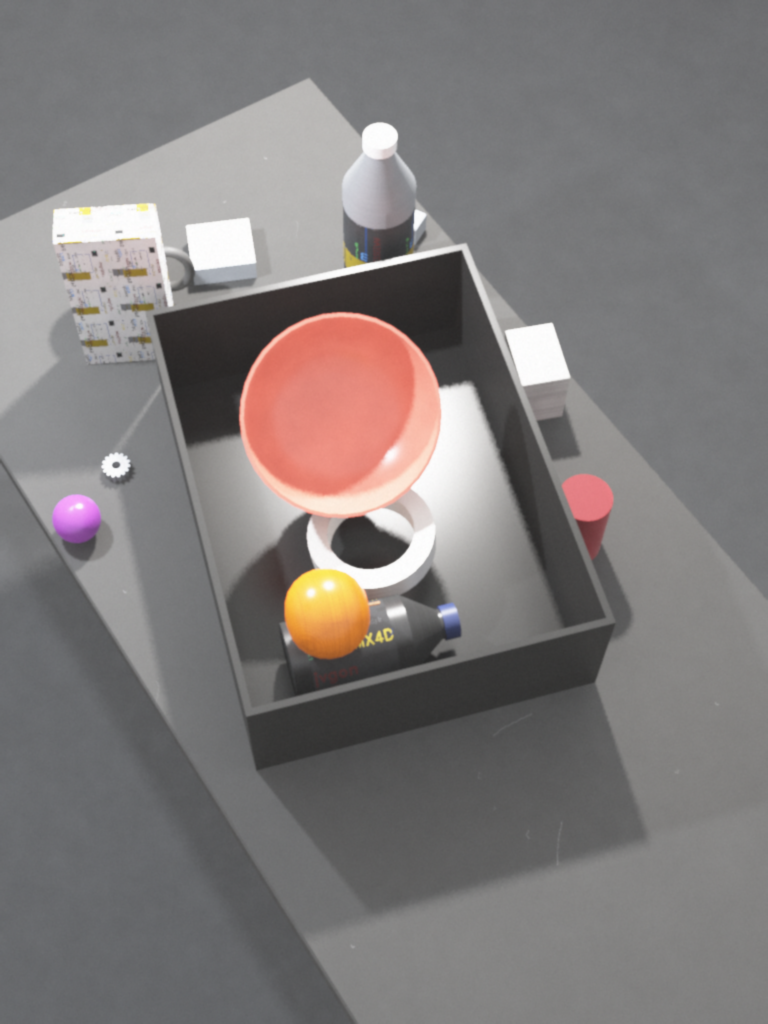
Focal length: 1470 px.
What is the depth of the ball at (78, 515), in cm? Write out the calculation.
Actual span ≈ 4.1 cm
Opposite edges: (59, 535), (92, 502)
Apparent span = sqrt((92 - 59)^2 + (535 - 502)^2) = 47 px
Depth = focal length * actual span / apparent span = 1470 * 4.1 / 47 = 128.2 cm
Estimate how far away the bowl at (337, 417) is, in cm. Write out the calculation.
Actual span ≈ 17.1 cm
Opposite edges: (269, 487), (412, 343)
Apparent span = sqrt((412 - 269)^2 + (487 - 343)^2) = 203 px
Depth = focal length * actual span / apparent span = 1470 * 17.1 / 203 = 123.8 cm
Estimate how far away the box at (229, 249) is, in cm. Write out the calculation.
Actual span ≈ 6.3 cm
Opposite edges: (190, 255), (252, 247)
Apparent span = sqrt((252 - 190)^2 + (255 - 247)^2) = 63 px
Depth = focal length * actual span / apparent span = 1470 * 6.3 / 63 = 147.0 cm
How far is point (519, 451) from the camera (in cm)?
131.7
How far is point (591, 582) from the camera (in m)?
1.19
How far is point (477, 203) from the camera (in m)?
2.46
